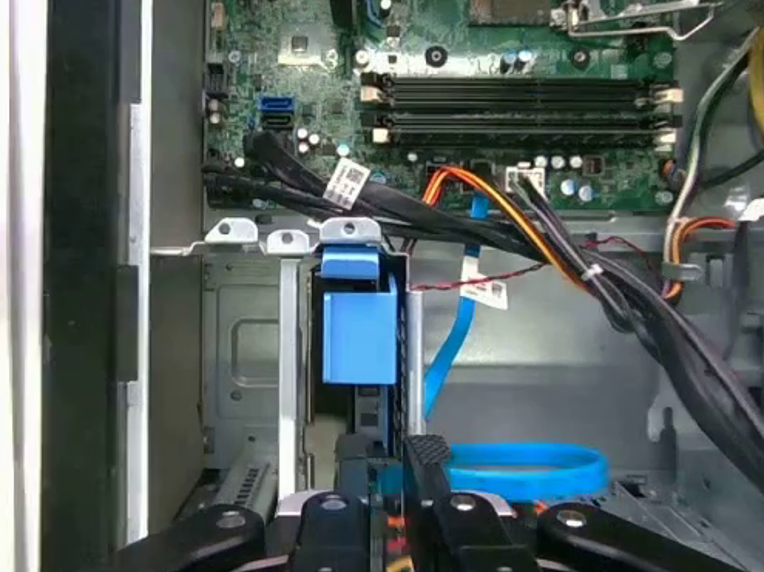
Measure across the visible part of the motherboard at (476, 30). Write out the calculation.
Actual span ≈ 24.0 cm
Opposite edges: (207, 29), (669, 32)
Apparent span = √((669 − 207)² + (32 − 29)²) = 462 px
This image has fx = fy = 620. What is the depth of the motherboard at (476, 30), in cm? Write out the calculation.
Depth = focal length × actual span ÷ apparent span = 620 × 24.0 ÷ 462 = 32.2 cm
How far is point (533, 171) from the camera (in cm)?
29.6
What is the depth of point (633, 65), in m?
0.32
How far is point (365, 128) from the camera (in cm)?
31.0
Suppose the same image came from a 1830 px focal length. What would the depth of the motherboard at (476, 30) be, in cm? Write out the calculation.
Depth = focal length × actual span ÷ apparent span = 1830 × 24.0 ÷ 462 = 95.1 cm
